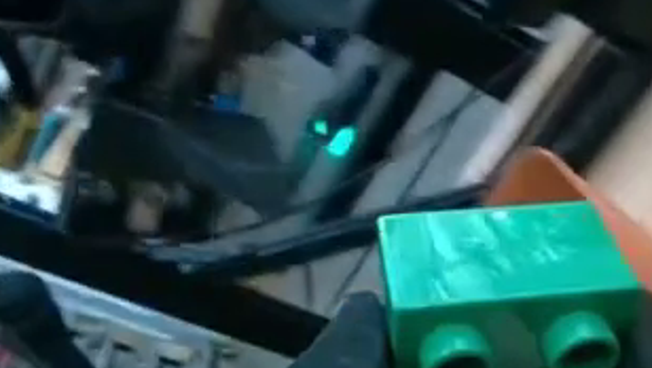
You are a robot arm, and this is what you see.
Guess how far the green block at <511, 333> is from the lens. Report lengths in millimetres. Number only.
Answer:
85
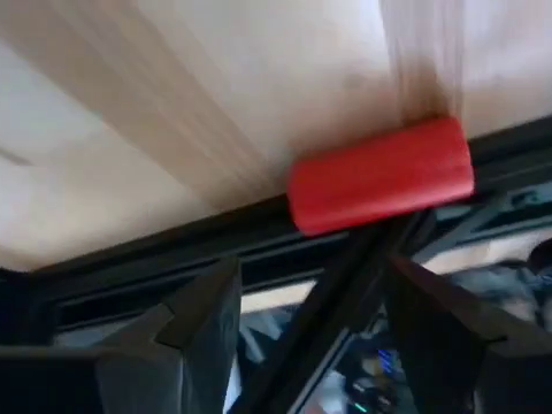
Guess how far the spot at pixel <165, 43> is from the lens. Report lengths in millimetres. Number only.
Answer:
98
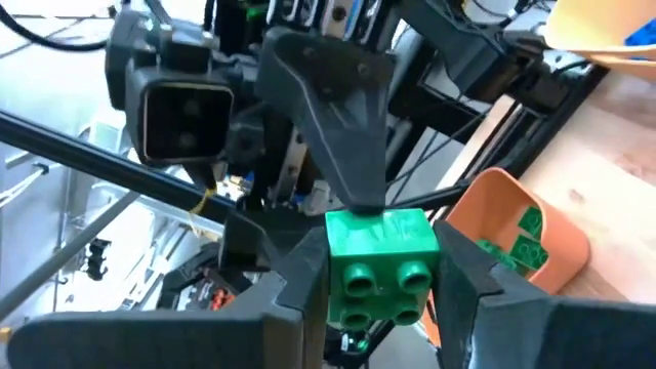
Guess how far the small green block at <377, 270> is from the lens. Report lengths in millimetres. Number only.
Answer:
91
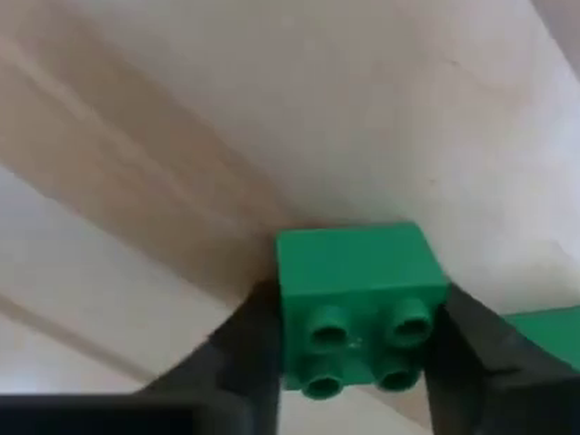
Guess how far the green four-stud brick at <359, 314> is from the lens. Report lengths in millimetres. Number only.
Answer:
85
